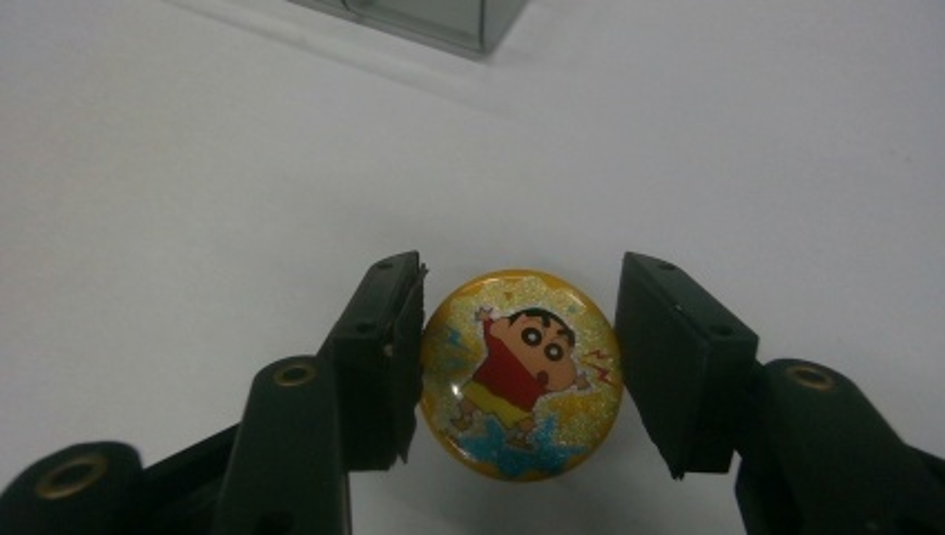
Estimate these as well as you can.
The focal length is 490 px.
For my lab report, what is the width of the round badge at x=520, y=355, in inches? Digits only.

1.4

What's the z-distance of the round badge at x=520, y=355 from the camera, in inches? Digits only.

3.4

